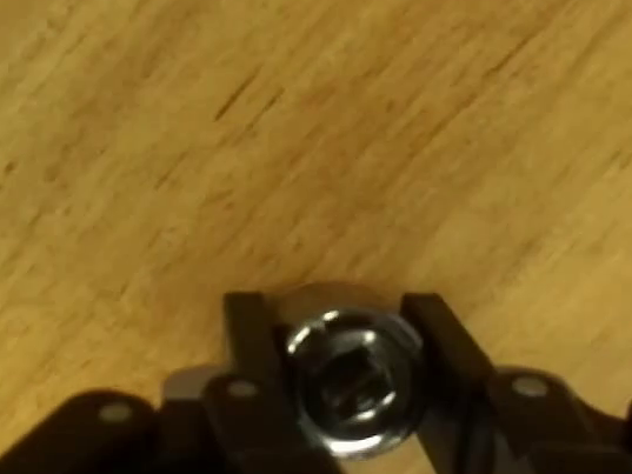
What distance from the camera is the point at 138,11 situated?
0.169 m

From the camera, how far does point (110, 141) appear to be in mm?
171

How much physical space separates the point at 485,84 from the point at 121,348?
0.089 m

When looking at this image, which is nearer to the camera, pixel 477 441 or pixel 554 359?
pixel 477 441

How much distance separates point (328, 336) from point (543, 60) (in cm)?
6.9

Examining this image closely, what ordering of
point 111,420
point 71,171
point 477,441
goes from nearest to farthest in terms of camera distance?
point 111,420
point 477,441
point 71,171

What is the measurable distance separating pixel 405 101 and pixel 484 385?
62mm

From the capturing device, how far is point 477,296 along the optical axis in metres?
0.178

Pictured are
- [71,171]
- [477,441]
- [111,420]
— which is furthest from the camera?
[71,171]

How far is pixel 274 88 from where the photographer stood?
172 millimetres

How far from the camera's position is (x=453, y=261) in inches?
6.98

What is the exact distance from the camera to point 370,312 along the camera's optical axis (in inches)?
6.33

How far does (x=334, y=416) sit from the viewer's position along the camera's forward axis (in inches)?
6.26

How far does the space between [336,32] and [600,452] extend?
0.096 meters

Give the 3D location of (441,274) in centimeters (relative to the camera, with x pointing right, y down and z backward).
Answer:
(2.5, 0.8, -17.7)

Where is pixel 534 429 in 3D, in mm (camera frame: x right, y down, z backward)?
(29, 26, -123)

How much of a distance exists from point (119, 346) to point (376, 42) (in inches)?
3.13

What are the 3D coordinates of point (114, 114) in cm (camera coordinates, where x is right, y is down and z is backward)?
(-4.0, -2.5, -17.0)

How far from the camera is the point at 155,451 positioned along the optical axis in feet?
0.382

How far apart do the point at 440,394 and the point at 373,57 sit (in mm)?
66

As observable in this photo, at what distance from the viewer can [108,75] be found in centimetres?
17.0

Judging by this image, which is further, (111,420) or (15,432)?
(15,432)
